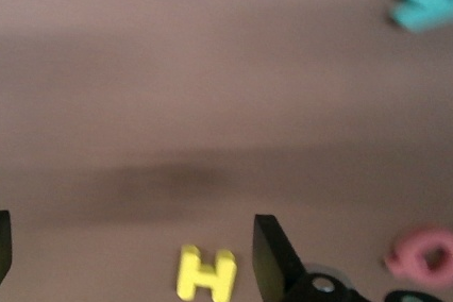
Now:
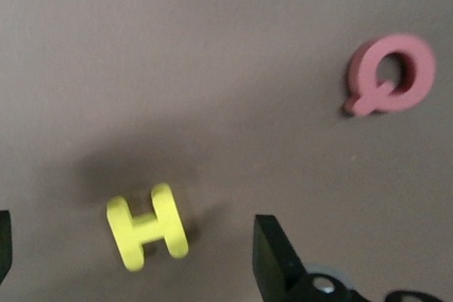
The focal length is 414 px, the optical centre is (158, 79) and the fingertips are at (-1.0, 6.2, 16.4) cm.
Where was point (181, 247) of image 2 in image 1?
[222, 299]
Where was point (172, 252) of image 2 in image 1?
[215, 300]
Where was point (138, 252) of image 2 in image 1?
[190, 289]
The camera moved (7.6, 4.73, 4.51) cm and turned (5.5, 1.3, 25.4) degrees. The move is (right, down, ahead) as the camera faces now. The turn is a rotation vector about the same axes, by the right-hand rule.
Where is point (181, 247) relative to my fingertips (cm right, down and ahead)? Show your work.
In image 1: (222, 299)
Lens distortion: small
Corrected for the turn = (222, 299) rotated by (-5.5, -1.3, -25.4) degrees = (317, 300)
Shift in x = 317 − 181 = 136 px
Pixels from centre = 317 − 158 = 159 px
Depth = (focal length × move right − pixels from centre × move ahead) ÷ shift = (414 × 7.6 − 159 × 4.51) ÷ 136 = (3146.4 − 717.09) ÷ 136 = 2429.31 ÷ 136 = 17.9 cm
Right of the camera = (x − centre x) × depth ÷ focal length = (181 − 158) × 17.9 ÷ 414 = 1.0 cm
Down from the camera = (y − centre y) × depth ÷ focal length = (247 − 79) × 17.9 ÷ 414 = 7.3 cm
Offset = (right, down, depth) − fingertips = (1.0, 7.3, 17.9) − (-1.0, 6.2, 16.4) = (2.0, 1.1, 1.5) cm
Would closing now pinch that exact spot? maybe
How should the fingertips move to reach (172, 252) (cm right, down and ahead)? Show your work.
In image 1: (215, 300)
Lens distortion: small
Corrected for the turn = (215, 300) rotated by (-5.5, -1.3, -25.4) degrees = (311, 304)
Shift in x = 311 − 172 = 139 px
Pixels from centre = 311 − 158 = 153 px
Depth = (focal length × move right − pixels from centre × move ahead) ÷ shift = (414 × 7.6 − 153 × 4.51) ÷ 139 = (3146.4 − 690.03) ÷ 139 = 2456.37 ÷ 139 = 17.7 cm
Right of the camera = (x − centre x) × depth ÷ focal length = (172 − 158) × 17.7 ÷ 414 = 0.6 cm
Down from the camera = (y − centre y) × depth ÷ focal length = (252 − 79) × 17.7 ÷ 414 = 7.4 cm
Offset = (right, down, depth) − fingertips = (0.6, 7.4, 17.7) − (-1.0, 6.2, 16.4) = (1.6, 1.2, 1.3) cm
Would closing now pinch that exact spot? maybe
